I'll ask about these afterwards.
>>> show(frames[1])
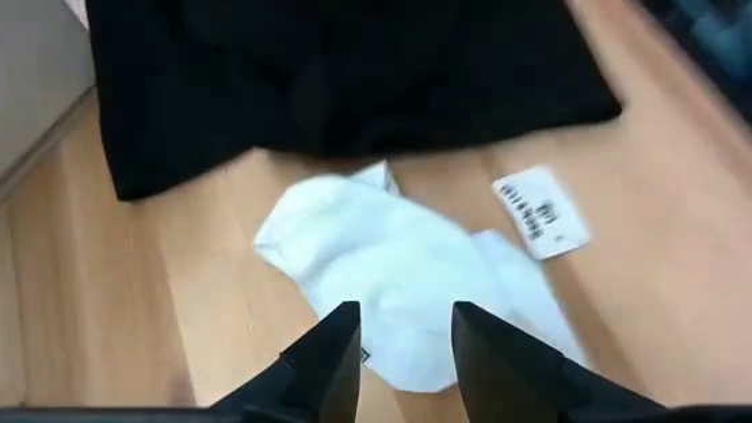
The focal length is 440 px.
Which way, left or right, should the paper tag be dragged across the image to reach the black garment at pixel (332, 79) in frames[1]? Left.
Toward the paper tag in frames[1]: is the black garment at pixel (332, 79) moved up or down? Down.
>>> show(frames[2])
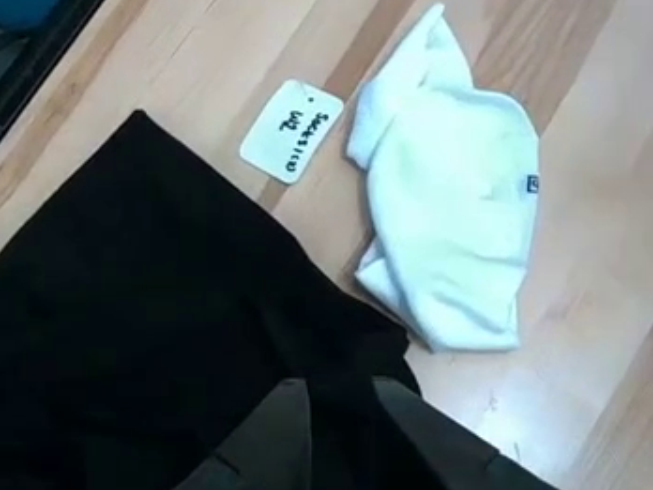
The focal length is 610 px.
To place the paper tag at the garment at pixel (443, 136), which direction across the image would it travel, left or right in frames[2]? Right.
